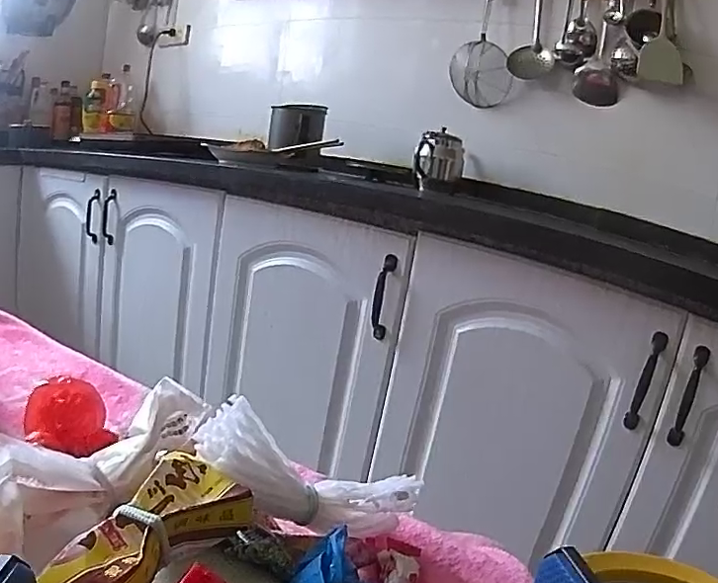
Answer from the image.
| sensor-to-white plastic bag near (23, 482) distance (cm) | 21.2 |
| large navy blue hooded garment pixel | large navy blue hooded garment not visible |
